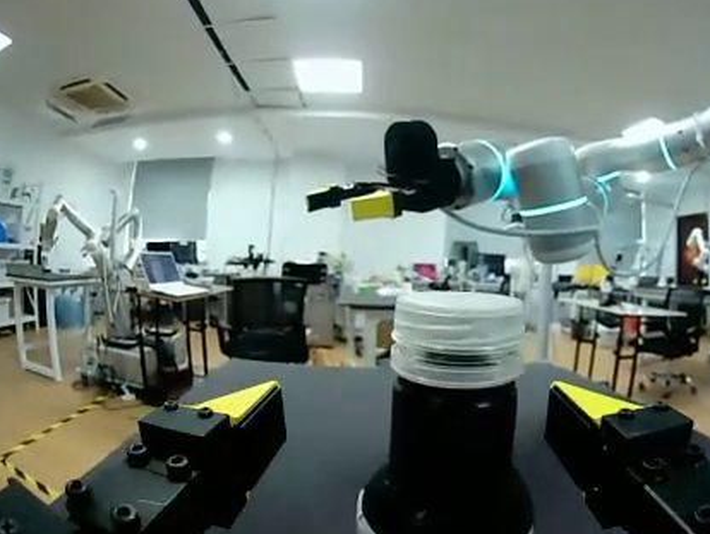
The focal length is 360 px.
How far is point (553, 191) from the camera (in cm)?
44.0
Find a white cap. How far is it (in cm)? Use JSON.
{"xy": [455, 339], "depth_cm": 9.1}
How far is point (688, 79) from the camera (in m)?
1.882
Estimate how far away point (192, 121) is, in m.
2.645
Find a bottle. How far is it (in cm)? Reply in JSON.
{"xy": [448, 510], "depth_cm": 8.3}
